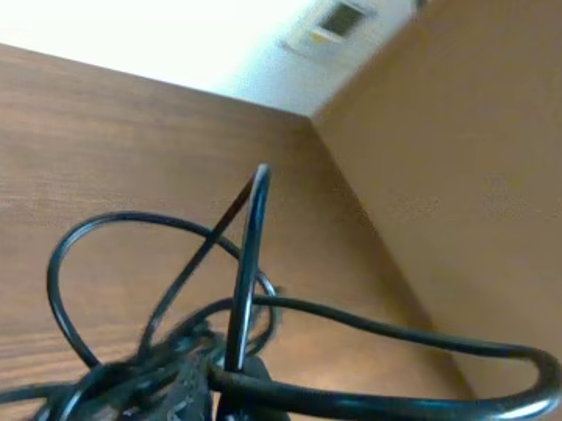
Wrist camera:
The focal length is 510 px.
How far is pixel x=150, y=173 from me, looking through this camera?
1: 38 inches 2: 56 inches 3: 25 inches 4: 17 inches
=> 3
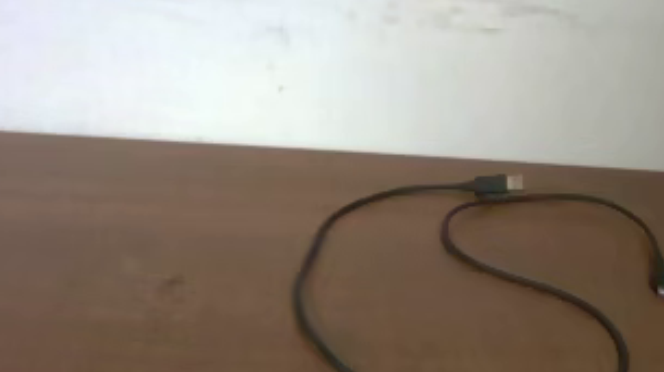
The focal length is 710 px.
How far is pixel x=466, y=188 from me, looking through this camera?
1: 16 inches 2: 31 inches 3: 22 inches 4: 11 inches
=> 3
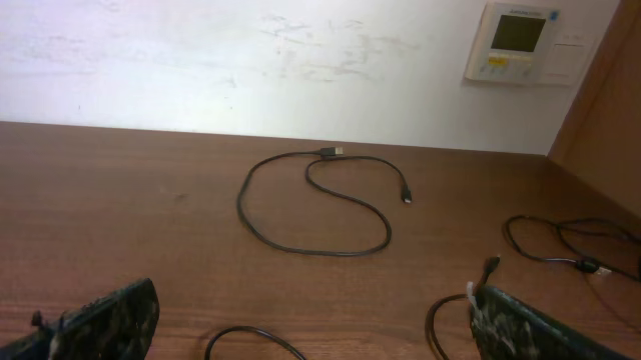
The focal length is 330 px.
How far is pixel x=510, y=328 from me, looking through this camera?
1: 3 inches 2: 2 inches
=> 1
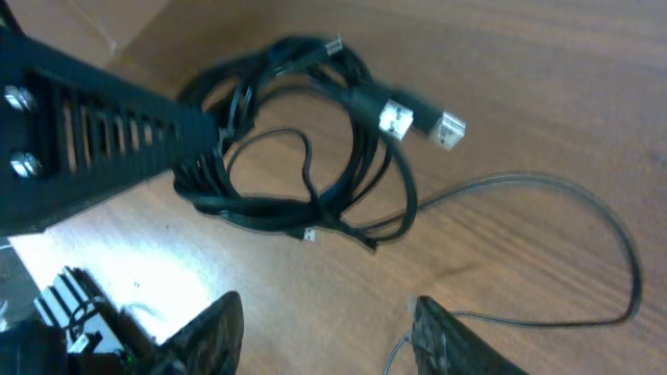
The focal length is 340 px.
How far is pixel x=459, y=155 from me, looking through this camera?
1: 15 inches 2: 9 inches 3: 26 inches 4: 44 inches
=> 1
